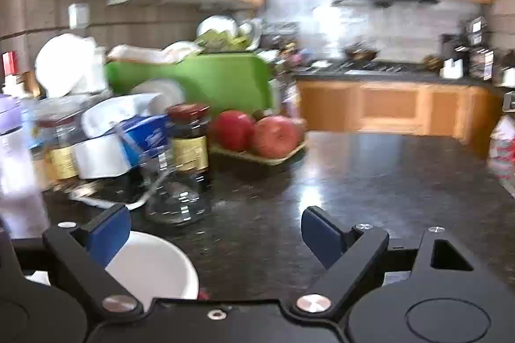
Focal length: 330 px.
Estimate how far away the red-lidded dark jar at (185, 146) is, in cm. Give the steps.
True span ≈ 5.5 cm
Endpoints: (170, 147), (207, 145)
Span in the image = √((207 - 170)² + (147 - 145)²) = 37 px
Depth = focal length · true span / span in the image = 330 · 5.5 / 37 = 49.1 cm
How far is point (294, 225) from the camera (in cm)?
40.7
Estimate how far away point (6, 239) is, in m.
0.073
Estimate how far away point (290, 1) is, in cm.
294.5
